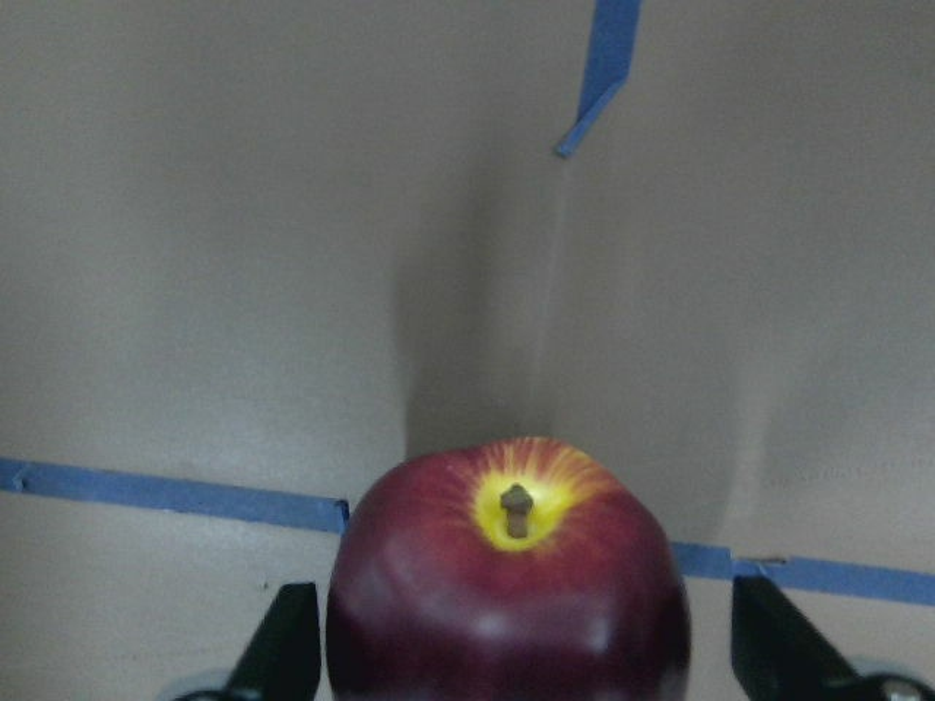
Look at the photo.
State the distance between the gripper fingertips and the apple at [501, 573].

I estimate 1.8 inches.

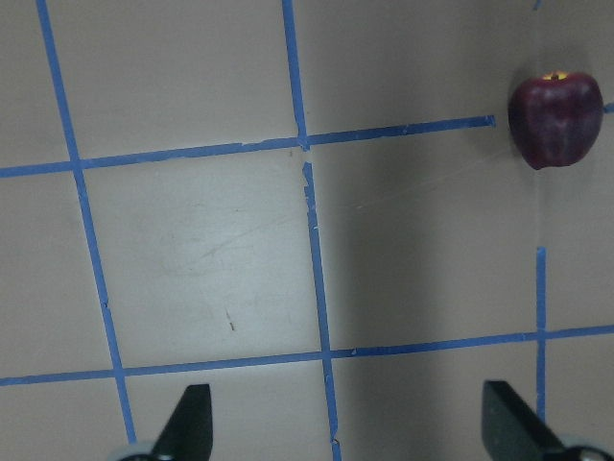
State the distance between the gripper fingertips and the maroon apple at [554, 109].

I estimate 13.5 inches.

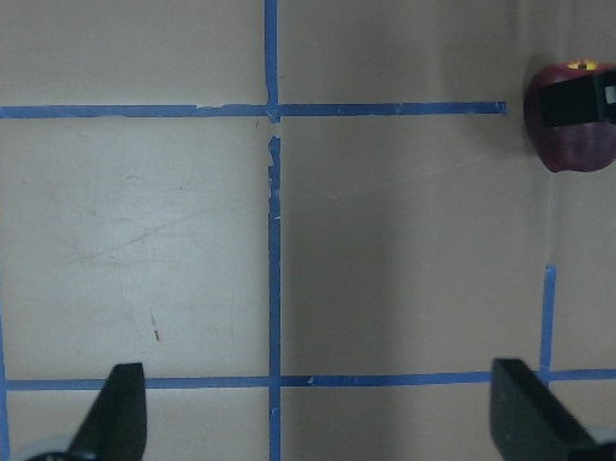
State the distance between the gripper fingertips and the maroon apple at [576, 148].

I estimate 13.6 inches.

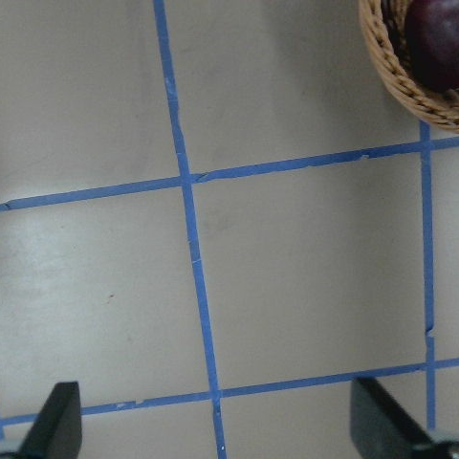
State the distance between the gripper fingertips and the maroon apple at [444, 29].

I estimate 14.0 inches.

